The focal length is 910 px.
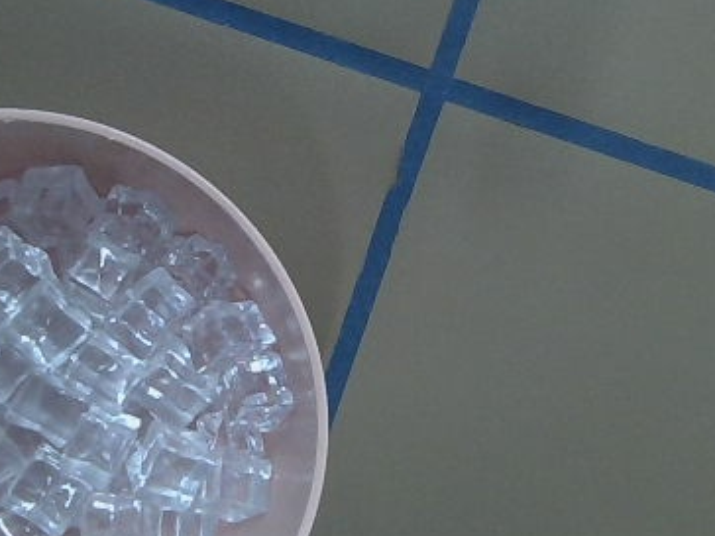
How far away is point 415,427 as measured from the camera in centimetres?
39.1

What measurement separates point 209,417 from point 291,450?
0.111 feet

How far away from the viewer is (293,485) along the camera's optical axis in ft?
1.033

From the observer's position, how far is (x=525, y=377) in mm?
396

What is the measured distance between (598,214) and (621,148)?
29 millimetres

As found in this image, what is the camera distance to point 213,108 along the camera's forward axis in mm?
374

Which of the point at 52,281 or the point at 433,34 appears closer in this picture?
the point at 52,281

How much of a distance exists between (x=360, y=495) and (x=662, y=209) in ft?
0.577

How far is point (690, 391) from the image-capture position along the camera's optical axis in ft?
1.329

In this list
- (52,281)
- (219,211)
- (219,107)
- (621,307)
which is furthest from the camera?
(621,307)

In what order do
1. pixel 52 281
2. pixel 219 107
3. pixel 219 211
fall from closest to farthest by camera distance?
1. pixel 219 211
2. pixel 52 281
3. pixel 219 107

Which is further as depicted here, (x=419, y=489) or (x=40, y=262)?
(x=419, y=489)

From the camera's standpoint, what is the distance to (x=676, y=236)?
400 mm

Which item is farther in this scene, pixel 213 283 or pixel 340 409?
pixel 340 409

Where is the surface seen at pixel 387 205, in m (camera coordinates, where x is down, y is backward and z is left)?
(-0.026, -0.385, -0.012)

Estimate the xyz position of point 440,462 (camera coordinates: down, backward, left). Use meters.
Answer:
(0.083, -0.393, -0.035)

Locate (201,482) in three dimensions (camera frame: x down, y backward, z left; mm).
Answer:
(79, -329, 57)

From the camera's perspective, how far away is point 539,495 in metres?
0.399

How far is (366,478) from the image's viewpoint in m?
0.390

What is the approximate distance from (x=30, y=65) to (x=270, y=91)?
0.325 ft

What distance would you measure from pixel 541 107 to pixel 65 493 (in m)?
0.246

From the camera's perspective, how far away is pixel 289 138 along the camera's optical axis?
37.8 cm

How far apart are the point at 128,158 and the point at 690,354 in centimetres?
25.4
